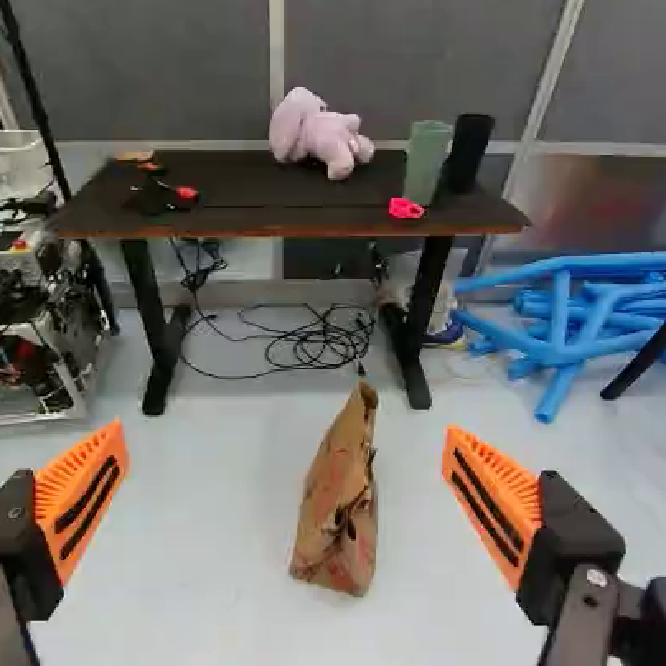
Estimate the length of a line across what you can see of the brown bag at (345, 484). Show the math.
Actual size ≈ 47.7 cm
Opposite edges: (328, 588), (364, 381)
Size in pixels = √((364 − 328)² + (588 − 381)²) = 210 px
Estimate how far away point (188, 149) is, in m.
1.341
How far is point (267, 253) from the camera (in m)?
1.636
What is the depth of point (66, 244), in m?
1.189
